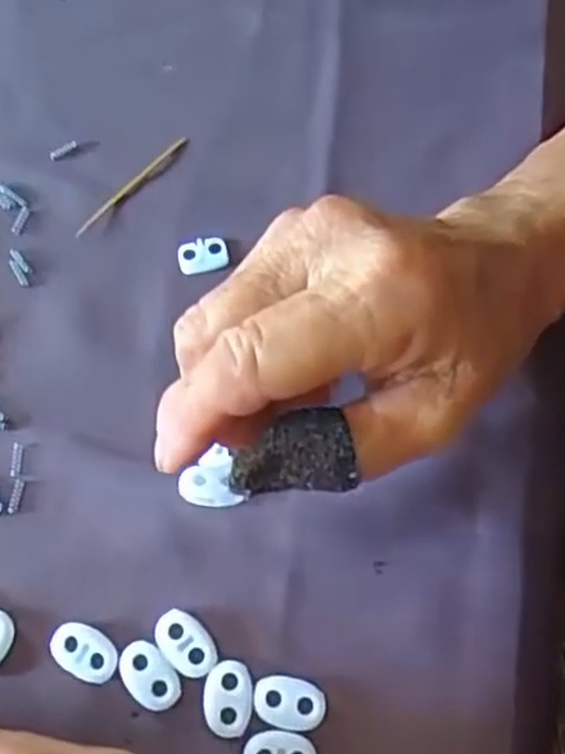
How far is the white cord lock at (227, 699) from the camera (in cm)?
24.7
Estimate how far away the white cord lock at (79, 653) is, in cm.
25.5
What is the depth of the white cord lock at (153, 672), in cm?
25.1
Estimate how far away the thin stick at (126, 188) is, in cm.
30.1
